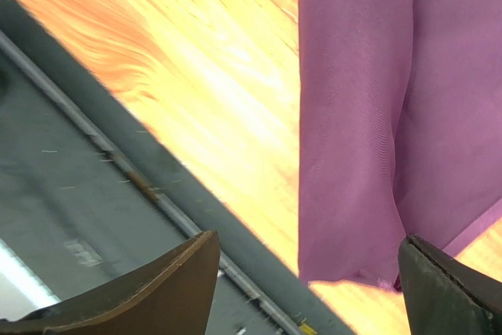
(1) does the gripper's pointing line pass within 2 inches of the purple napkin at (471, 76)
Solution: nope
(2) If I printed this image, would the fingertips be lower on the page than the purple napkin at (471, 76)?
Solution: yep
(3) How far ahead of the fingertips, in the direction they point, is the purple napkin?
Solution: roughly 4.4 inches
